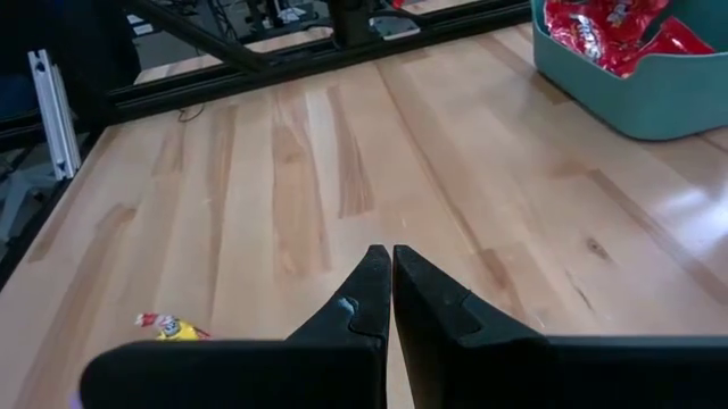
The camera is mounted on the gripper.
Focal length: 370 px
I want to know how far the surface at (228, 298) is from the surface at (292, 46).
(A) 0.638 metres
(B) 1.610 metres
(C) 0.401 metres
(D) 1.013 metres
C
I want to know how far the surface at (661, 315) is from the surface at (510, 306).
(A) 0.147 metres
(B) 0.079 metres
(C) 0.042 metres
B
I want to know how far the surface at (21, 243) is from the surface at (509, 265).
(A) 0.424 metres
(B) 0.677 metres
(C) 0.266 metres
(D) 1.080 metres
A
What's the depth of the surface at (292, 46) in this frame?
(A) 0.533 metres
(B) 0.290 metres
A
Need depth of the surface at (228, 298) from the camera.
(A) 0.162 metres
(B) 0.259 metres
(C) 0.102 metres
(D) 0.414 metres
B
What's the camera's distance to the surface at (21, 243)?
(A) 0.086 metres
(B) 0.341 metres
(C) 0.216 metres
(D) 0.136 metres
B
